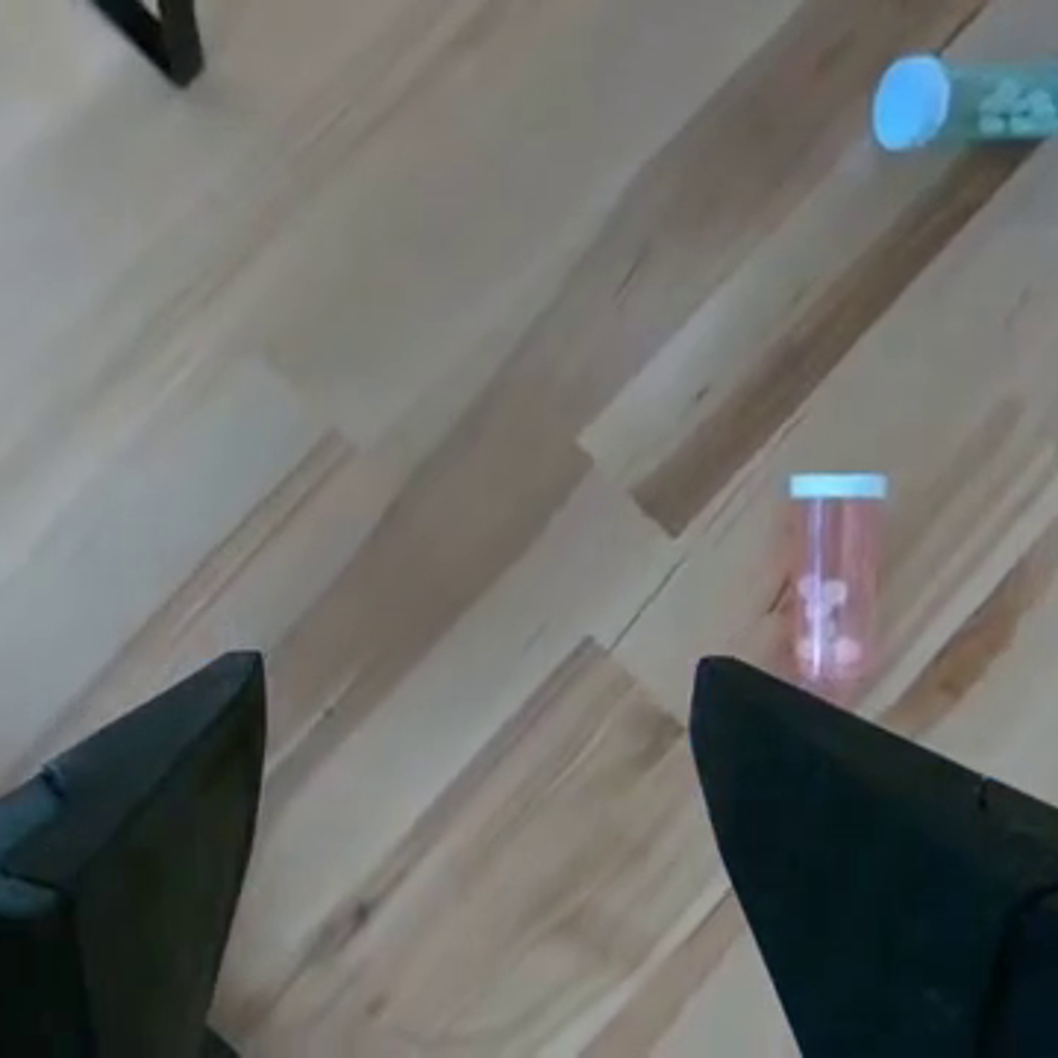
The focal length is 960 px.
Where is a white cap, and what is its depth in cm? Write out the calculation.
Position in the image: (912, 104)
Endpoints: (874, 102), (950, 102)
Apparent size = 950 - 874 = 76 px
Actual size ≈ 2.2 cm
Distance = focal length · actual size / apparent size = 960 · 2.2 / 76 = 27.8 cm
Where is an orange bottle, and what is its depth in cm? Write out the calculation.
Position in the image: (833, 498)
Endpoints: (792, 585), (874, 591)
Apparent size = √((874 - 792)² + (591 - 585)²) = 82 px
Actual size ≈ 2.5 cm
Distance = focal length · actual size / apparent size = 960 · 2.5 / 82 = 29.3 cm
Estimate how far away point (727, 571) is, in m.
0.295
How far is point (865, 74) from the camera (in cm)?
30.1
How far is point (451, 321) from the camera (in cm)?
28.9
